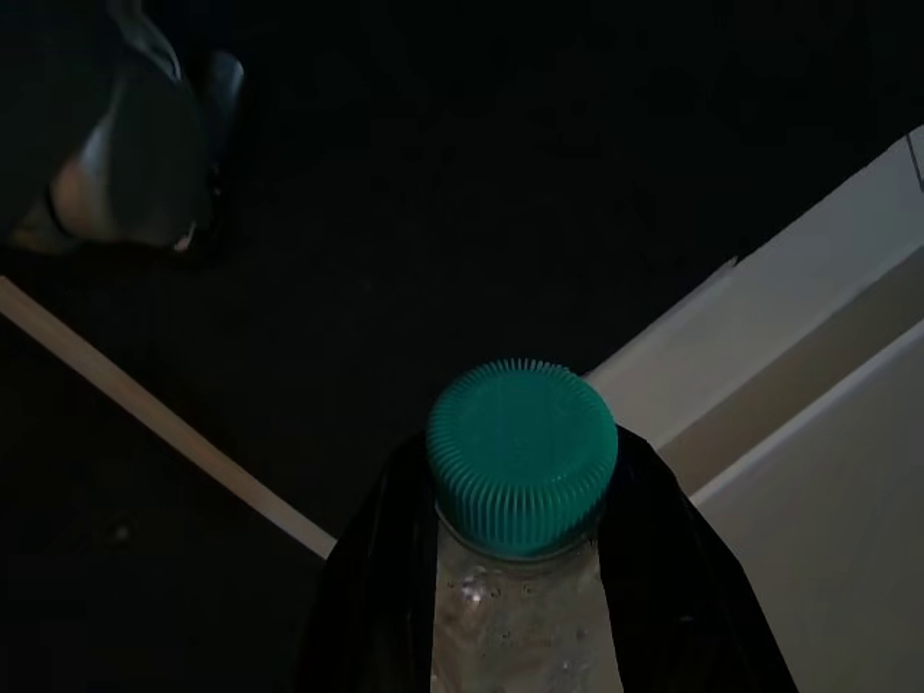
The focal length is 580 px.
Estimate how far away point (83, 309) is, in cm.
52.2
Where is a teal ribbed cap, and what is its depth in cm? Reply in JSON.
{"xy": [521, 433], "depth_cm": 8.3}
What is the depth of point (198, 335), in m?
0.542
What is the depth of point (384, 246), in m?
0.544
